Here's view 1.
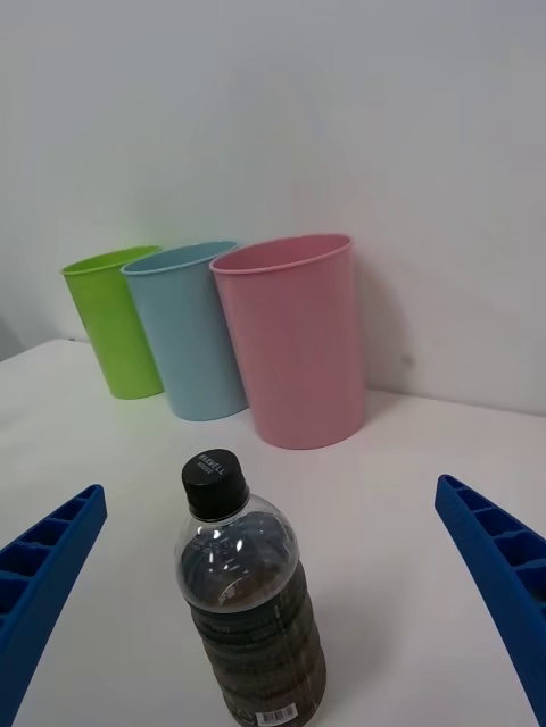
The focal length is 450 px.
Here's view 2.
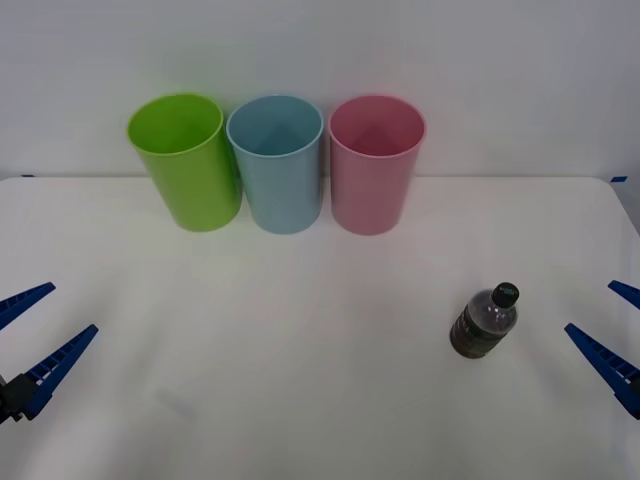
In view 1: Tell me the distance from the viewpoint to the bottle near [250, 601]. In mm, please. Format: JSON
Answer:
{"result_mm": 221}
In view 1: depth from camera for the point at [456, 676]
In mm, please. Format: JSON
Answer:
{"result_mm": 280}
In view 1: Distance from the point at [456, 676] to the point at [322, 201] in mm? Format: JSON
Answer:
{"result_mm": 491}
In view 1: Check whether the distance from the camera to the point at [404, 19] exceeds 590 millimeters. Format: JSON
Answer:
{"result": false}
